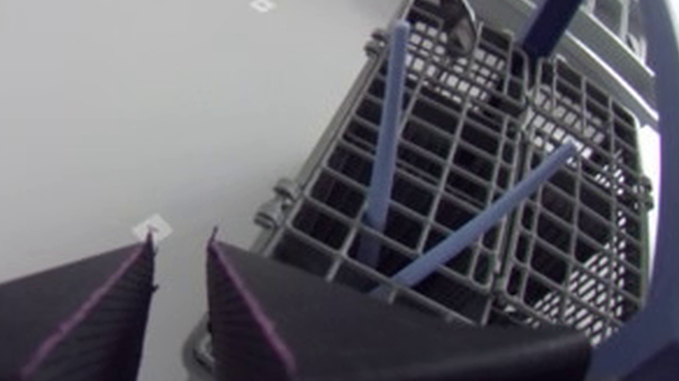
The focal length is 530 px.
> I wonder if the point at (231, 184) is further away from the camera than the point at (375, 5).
no
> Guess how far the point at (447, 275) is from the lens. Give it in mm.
156 millimeters
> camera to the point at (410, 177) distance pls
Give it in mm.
177 millimeters
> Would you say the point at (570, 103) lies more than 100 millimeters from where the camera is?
yes
